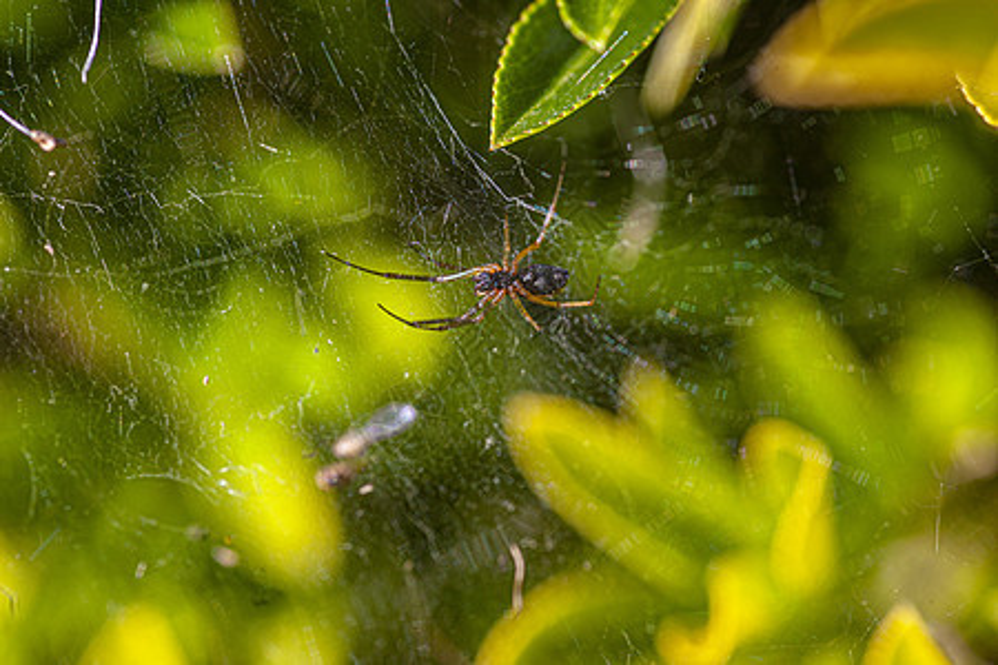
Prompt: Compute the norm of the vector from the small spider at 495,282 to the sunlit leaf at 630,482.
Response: 16 millimetres

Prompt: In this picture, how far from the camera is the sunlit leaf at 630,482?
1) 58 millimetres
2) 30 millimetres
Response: 1

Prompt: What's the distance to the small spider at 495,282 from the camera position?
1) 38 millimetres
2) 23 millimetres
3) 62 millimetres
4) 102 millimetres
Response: 3

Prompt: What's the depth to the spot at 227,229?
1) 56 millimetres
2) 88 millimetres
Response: 1

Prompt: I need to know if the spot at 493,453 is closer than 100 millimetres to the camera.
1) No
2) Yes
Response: 2

